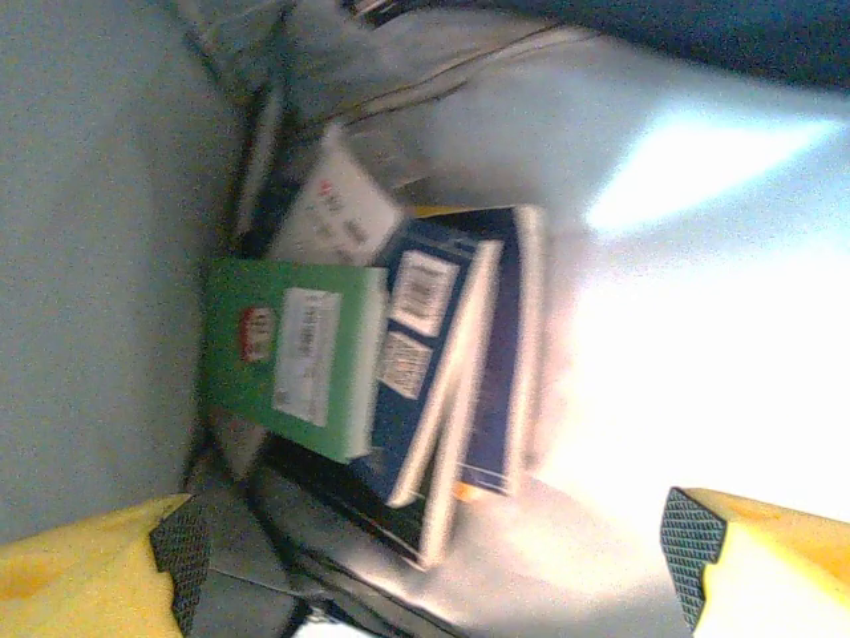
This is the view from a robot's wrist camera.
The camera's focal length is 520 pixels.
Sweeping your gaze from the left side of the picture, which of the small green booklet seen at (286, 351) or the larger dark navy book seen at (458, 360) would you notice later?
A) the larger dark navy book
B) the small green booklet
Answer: A
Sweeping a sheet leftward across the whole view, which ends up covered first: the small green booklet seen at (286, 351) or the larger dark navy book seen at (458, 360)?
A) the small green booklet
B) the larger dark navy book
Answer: B
